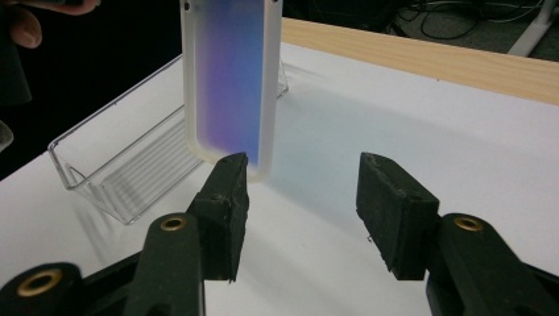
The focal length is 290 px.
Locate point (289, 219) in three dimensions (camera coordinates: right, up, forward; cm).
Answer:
(1.0, -5.3, 25.1)

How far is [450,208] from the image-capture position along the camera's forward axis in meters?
0.221

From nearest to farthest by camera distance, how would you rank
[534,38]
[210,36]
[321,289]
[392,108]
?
[210,36]
[321,289]
[392,108]
[534,38]

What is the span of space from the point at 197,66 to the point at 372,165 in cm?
14.7

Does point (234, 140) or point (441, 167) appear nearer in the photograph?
point (234, 140)

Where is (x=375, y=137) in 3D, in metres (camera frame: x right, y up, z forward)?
(0.096, 0.021, 0.284)

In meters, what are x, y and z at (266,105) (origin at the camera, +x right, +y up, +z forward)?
(-0.006, 0.029, 0.161)

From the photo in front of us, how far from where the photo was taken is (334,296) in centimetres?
20.3

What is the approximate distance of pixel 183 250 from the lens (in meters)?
0.061

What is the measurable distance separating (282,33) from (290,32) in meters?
0.015

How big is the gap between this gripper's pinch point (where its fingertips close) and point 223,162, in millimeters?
33

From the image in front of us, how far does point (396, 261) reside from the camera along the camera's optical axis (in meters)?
0.077

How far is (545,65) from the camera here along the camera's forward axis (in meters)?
0.314

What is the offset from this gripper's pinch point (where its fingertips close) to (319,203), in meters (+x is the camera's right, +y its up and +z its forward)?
(0.028, -0.032, 0.141)

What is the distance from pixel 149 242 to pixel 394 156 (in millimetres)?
244

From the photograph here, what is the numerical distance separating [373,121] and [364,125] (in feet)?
0.034

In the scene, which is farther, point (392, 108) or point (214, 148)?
point (392, 108)

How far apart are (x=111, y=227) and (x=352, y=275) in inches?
9.70

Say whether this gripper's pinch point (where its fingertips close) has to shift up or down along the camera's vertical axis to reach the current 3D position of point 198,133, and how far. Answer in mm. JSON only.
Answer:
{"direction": "up", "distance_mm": 26}

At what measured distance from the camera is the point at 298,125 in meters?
0.322

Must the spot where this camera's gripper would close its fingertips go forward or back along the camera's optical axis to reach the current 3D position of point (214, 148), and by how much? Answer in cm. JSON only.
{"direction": "forward", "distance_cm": 8.3}

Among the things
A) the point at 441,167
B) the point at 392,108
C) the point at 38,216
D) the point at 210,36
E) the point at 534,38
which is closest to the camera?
the point at 210,36

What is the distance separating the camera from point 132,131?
0.393 metres

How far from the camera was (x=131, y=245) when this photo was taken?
276mm

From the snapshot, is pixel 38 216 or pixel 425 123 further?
pixel 38 216

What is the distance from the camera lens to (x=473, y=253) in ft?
0.192

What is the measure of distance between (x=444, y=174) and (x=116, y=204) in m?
0.331
